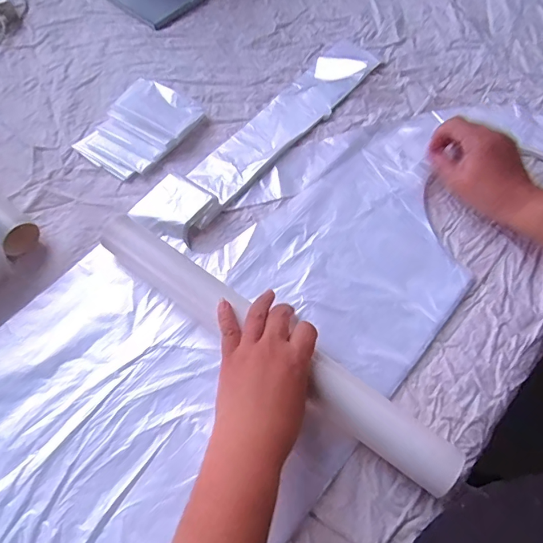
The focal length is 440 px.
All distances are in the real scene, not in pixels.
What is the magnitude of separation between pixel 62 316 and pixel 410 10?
0.60 m

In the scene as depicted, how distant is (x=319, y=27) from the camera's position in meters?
0.61

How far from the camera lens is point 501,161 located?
0.41 meters

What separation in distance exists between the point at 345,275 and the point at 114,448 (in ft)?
0.84

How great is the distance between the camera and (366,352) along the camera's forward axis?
1.285ft

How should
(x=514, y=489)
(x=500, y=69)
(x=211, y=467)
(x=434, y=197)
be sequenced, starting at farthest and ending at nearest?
(x=500, y=69) > (x=434, y=197) > (x=211, y=467) > (x=514, y=489)

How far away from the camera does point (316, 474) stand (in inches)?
13.74

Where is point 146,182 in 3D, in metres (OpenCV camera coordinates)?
(-0.139, -0.099, 0.487)

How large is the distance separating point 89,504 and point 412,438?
0.25 m

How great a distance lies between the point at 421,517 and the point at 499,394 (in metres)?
0.12

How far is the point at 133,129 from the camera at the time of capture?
0.50m

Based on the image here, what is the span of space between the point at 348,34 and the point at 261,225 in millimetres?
335

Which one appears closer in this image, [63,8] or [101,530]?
[101,530]

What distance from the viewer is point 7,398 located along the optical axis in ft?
1.22

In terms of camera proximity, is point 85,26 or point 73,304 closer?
point 73,304

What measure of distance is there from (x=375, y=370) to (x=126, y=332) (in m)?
0.23

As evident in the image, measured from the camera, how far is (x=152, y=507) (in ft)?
1.10

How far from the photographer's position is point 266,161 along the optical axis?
0.49 m

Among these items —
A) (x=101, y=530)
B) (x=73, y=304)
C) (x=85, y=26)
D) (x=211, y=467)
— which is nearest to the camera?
(x=211, y=467)

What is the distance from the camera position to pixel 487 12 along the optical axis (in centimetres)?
61.2

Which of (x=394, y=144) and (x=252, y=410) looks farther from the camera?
(x=394, y=144)

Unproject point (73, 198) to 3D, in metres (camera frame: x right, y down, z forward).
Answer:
(-0.217, -0.080, 0.479)

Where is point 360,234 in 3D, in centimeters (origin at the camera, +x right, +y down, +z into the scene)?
(9.1, -3.9, 45.1)
